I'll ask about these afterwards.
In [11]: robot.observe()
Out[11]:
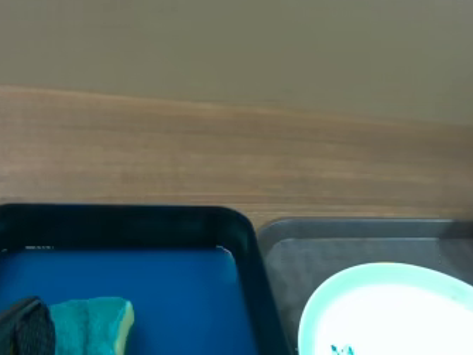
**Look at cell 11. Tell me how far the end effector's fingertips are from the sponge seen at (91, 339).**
Something like 7.6 in.

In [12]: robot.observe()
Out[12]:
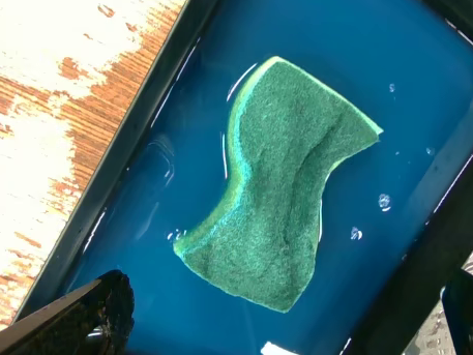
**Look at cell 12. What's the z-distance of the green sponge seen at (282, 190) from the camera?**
The green sponge seen at (282, 190) sits about 6.5 in away.

